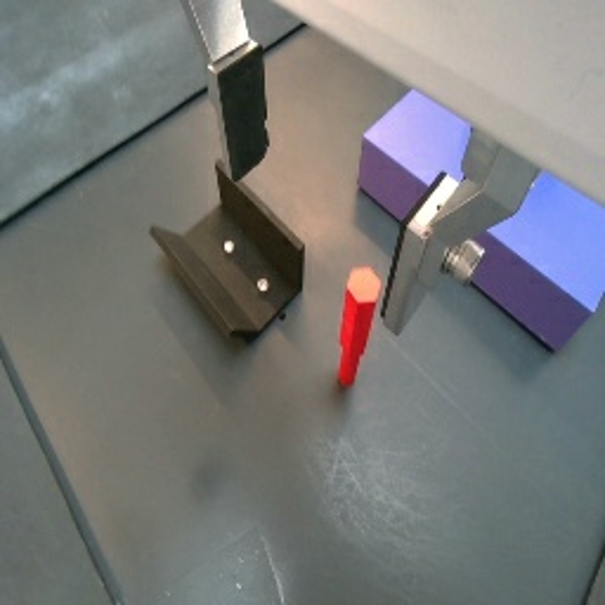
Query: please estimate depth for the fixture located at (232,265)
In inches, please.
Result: ~14.3 inches.
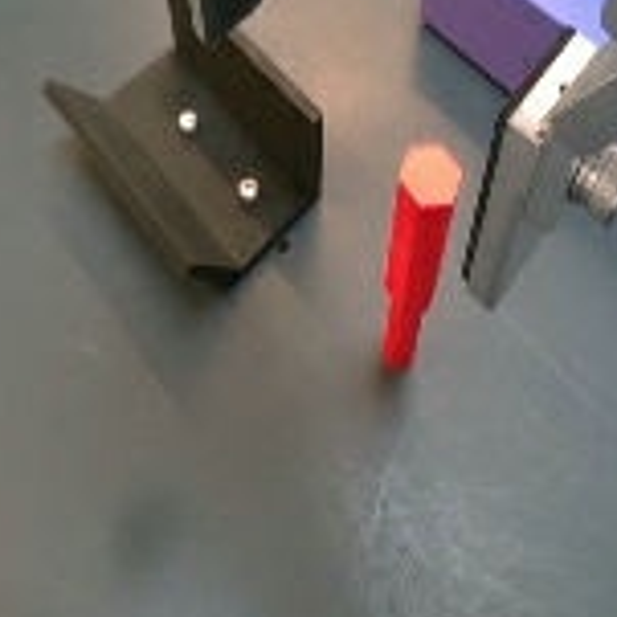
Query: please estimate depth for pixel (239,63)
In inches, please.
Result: ~12.8 inches.
